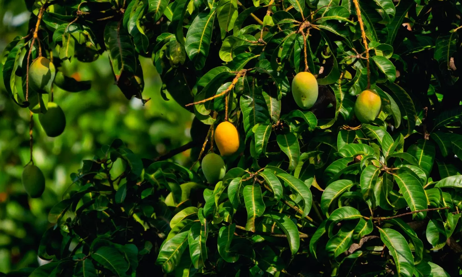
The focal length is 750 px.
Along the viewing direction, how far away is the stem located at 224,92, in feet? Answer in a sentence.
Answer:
The stem located at 224,92 sits 6.1 ft from the camera.
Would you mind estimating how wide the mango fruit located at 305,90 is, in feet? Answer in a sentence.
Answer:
The mango fruit located at 305,90 is roughly 0.2 ft across.
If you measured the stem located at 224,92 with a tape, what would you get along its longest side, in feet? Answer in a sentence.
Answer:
A ruler laid along the stem located at 224,92 would read about 0.6 ft.
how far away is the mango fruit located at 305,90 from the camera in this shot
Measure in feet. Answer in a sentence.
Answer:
The camera sees the mango fruit located at 305,90 at a depth of 6.1 ft.
